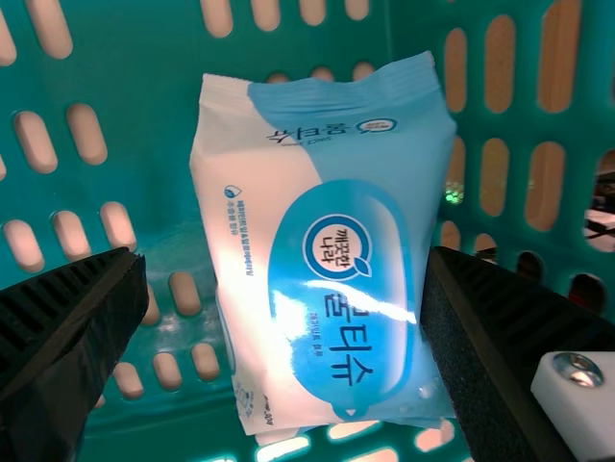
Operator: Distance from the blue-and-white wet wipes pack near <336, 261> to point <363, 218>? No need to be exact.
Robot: approximately 15 millimetres
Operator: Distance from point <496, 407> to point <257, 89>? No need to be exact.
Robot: approximately 110 millimetres
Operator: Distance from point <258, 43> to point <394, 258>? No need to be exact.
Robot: approximately 91 millimetres
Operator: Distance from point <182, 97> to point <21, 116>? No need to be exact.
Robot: approximately 55 millimetres
